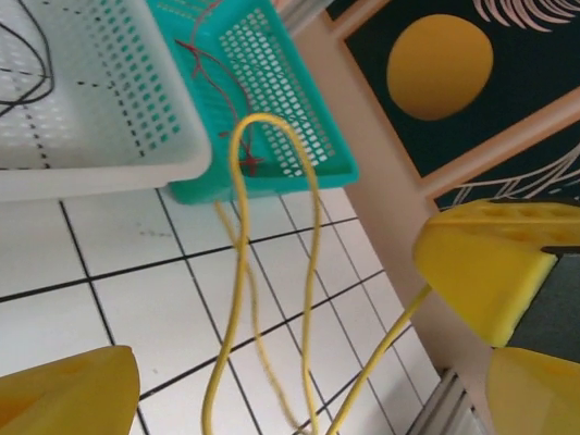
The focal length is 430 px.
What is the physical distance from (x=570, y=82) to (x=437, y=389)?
1.675 ft

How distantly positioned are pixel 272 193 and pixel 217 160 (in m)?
0.08

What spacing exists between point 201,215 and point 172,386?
18.2cm

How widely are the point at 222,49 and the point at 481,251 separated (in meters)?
0.60

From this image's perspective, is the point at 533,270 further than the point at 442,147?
No

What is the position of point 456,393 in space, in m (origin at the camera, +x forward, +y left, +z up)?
(0.709, -0.278, -0.293)

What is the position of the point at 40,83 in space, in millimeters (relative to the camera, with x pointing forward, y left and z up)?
(372, 214, 115)

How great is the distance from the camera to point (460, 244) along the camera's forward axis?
0.13 metres

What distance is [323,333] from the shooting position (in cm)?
52.9

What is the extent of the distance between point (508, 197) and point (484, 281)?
0.63 meters

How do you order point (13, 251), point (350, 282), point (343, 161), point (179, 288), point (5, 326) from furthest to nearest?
point (350, 282) → point (343, 161) → point (179, 288) → point (13, 251) → point (5, 326)

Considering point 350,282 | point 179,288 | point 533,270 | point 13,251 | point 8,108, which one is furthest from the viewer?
point 350,282

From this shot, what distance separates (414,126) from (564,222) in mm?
651

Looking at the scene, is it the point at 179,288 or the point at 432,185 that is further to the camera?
the point at 432,185

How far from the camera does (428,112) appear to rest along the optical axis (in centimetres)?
74.0

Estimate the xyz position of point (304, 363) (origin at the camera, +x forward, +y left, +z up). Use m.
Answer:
(0.467, -0.015, -0.158)

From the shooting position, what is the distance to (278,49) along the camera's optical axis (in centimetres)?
61.1

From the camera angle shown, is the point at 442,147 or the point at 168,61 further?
the point at 442,147

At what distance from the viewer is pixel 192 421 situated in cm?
35.2

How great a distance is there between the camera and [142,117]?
37.9 centimetres

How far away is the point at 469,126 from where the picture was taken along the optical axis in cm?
70.4

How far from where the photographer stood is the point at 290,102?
1.982 ft

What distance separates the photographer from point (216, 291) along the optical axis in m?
0.43
